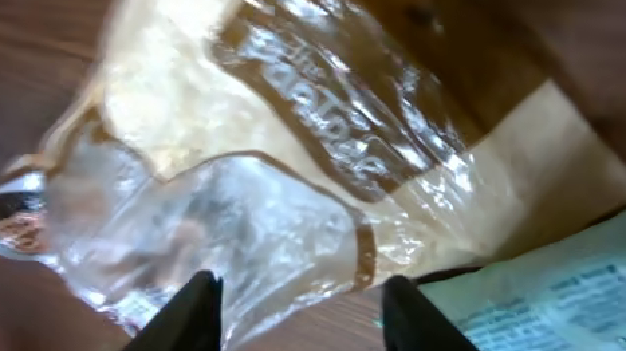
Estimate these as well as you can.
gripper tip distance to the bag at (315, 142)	2 inches.
